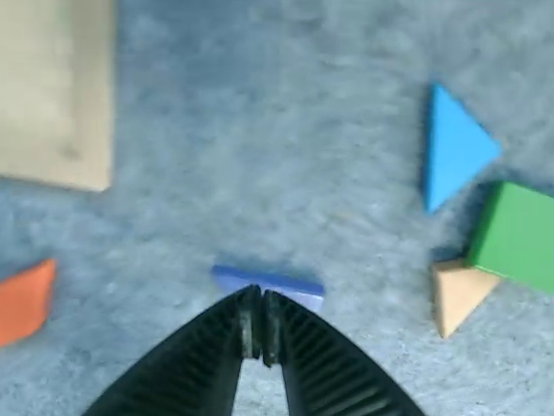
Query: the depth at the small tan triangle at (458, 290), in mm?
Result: 179 millimeters
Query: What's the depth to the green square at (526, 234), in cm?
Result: 17 centimeters
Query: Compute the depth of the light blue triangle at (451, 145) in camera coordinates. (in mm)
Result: 158 millimeters
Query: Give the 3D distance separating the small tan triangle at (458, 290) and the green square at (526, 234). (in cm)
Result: 3 centimeters
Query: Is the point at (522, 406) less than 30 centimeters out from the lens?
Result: yes
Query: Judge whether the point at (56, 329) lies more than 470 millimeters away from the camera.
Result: no
